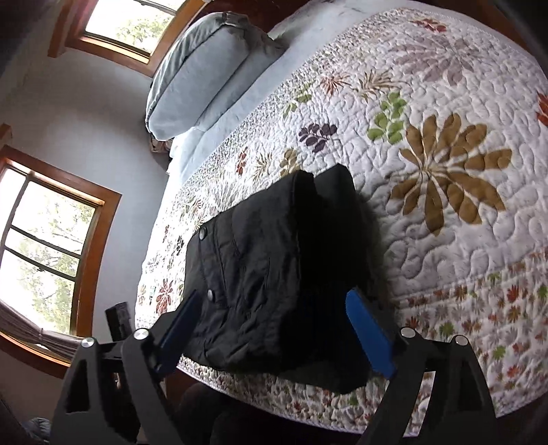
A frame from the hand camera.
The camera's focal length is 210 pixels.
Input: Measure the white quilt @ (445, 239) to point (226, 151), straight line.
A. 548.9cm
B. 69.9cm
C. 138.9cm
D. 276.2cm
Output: B
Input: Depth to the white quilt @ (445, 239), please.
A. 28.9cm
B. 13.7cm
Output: B
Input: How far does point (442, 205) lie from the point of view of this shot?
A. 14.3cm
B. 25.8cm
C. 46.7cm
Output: A
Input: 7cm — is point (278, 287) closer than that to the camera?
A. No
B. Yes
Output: A
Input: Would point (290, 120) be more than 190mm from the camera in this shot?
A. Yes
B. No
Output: A
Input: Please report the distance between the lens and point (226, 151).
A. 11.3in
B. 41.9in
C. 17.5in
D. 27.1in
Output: D
